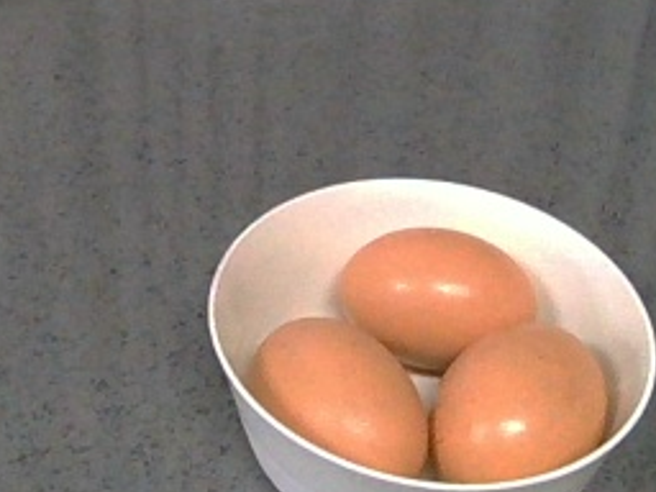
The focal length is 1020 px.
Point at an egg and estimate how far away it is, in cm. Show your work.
Location: (321, 372)
Edges: (265, 341), (426, 442)
Size in the image = √((426 − 265)² + (442 − 341)²) = 190 px
Real size ≈ 4.9 cm
Depth = focal length × real size / size in the image = 1020 × 4.9 / 190 = 26.3 cm
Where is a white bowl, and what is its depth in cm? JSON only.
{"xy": [275, 275], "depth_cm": 30.0}
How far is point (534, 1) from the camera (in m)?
0.546
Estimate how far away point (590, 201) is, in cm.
39.2
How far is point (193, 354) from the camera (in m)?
0.320
